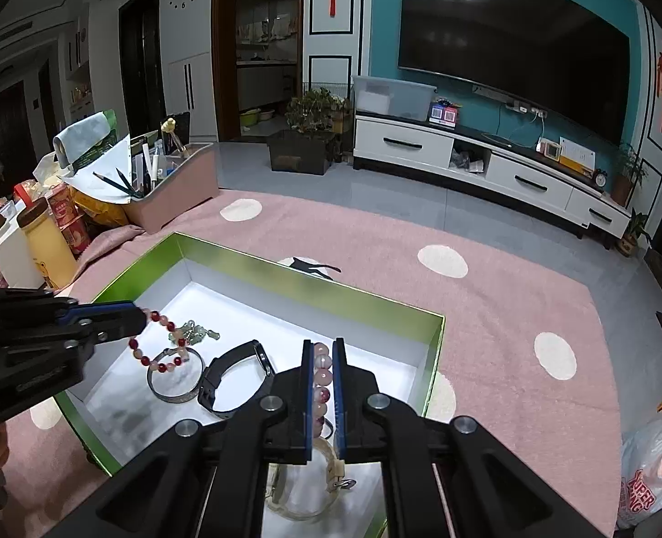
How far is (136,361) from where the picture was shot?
8.68 inches

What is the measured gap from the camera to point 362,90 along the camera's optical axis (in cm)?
143.1

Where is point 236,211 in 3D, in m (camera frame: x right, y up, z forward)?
(-0.158, 0.097, 0.443)

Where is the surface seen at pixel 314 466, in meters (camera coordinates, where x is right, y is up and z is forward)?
(-0.011, -0.144, 0.168)

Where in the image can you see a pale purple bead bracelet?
[322, 381]

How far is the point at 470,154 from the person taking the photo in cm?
149.2

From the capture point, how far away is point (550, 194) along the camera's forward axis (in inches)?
50.81

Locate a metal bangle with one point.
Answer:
(176, 384)

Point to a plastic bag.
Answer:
(656, 468)

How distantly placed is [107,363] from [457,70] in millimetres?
2019

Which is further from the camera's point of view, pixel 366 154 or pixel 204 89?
pixel 204 89

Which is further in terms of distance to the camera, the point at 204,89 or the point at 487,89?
the point at 204,89

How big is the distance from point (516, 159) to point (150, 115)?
409.0 cm

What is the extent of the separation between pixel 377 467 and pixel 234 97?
2.970 m

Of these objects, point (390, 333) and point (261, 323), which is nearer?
point (390, 333)

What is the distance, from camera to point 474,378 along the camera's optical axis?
0.746ft

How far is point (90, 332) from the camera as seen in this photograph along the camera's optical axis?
0.340 feet

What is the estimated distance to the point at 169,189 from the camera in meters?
0.394

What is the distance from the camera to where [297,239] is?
387 millimetres

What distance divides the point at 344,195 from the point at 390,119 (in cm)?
56.1
